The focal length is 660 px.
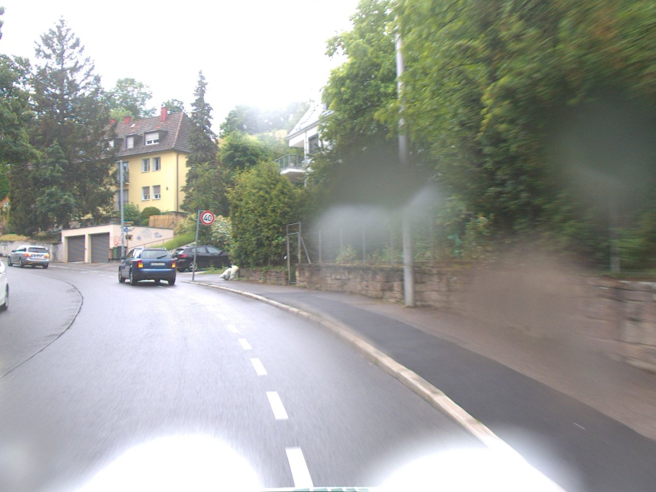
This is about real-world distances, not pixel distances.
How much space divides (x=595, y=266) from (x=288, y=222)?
16794 mm

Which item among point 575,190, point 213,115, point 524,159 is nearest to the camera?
point 575,190

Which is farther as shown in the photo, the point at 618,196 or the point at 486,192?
the point at 486,192

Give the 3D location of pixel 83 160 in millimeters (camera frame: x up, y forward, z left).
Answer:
(8110, 65404, 24431)

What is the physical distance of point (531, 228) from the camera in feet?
31.8

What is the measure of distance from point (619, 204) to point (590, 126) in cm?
122

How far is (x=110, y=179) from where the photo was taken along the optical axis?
6643 cm

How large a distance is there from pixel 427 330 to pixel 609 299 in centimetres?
313

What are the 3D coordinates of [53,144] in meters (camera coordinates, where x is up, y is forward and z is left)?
(9.08, 61.24, 25.70)

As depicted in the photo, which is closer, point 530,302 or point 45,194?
point 530,302

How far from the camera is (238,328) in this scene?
1225cm

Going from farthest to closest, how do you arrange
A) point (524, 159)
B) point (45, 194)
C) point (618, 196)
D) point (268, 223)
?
point (45, 194)
point (268, 223)
point (524, 159)
point (618, 196)

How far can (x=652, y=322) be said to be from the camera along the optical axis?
7.14 metres

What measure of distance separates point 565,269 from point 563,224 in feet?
2.24

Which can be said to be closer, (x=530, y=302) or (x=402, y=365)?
(x=402, y=365)

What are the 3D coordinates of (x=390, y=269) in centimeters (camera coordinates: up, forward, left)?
(-55, 1589, -149)

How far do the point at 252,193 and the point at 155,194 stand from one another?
43.3 m

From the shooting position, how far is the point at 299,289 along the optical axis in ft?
69.4

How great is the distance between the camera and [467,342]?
9233 mm

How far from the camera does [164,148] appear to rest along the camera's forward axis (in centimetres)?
6722

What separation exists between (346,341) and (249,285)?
45.8ft

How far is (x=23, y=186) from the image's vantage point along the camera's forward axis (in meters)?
61.3

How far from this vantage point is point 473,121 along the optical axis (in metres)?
9.15
